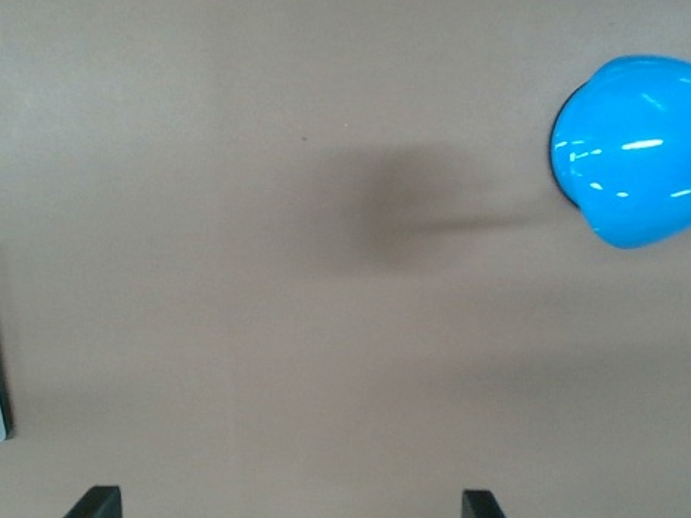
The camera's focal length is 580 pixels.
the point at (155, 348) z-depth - 58.4 cm
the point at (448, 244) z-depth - 58.6 cm
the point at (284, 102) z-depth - 55.6 cm
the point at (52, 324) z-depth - 57.4 cm
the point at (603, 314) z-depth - 60.7 cm
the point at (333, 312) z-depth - 58.9 cm
